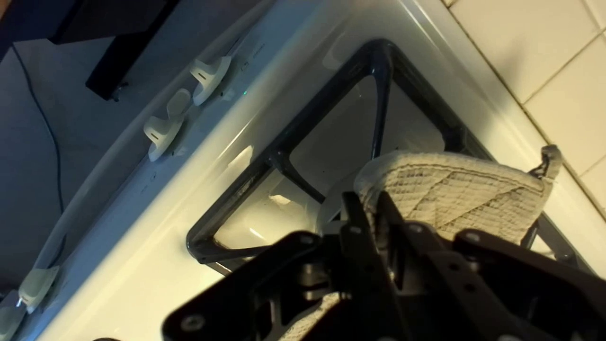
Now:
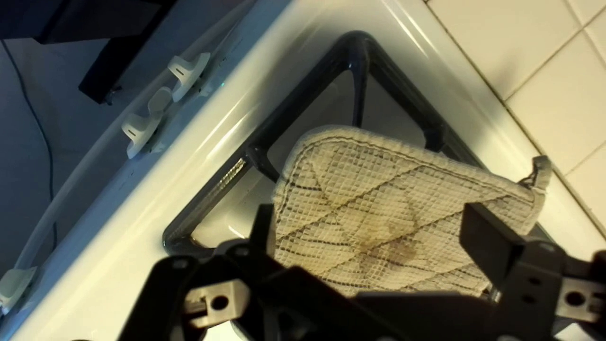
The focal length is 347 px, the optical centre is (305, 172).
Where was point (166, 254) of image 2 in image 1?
[191, 255]
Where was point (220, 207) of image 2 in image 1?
[241, 210]
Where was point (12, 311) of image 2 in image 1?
[36, 310]
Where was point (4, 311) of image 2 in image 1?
[29, 310]
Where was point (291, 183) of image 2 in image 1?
moved
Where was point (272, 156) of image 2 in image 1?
[294, 158]
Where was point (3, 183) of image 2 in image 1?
[11, 179]
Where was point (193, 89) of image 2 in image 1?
[215, 93]
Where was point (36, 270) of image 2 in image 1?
[59, 270]
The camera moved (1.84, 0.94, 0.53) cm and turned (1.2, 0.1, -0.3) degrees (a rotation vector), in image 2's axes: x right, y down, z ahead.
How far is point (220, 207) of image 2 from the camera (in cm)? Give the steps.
In image 1: (241, 210)
Lens distortion: small
Without the rotation = (241, 210) rotated by (-1.2, -0.1, 0.3) degrees = (240, 217)
Parallax in x = 240 - 220 = 20 px
Pixels from centre = 240 - 305 = -65 px
Depth = (focal length * move right - pixels from centre * move ahead) / parallax = (347 * 1.84 - (-65) * 0.53) / 20 = (638.48 - (-34.45)) / 20 = 672.93 / 20 = 33.6 cm
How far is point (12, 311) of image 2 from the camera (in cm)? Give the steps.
In image 1: (36, 310)
Lens distortion: small
Without the rotation = (36, 310) rotated by (-1.2, -0.1, 0.3) degrees = (32, 317)
Parallax in x = 32 - 12 = 20 px
Pixels from centre = 32 - 305 = -273 px
Depth = (focal length * move right - pixels from centre * move ahead) / parallax = (347 * 1.84 - (-273) * 0.53) / 20 = (638.48 - (-144.69)) / 20 = 783.17 / 20 = 39.2 cm
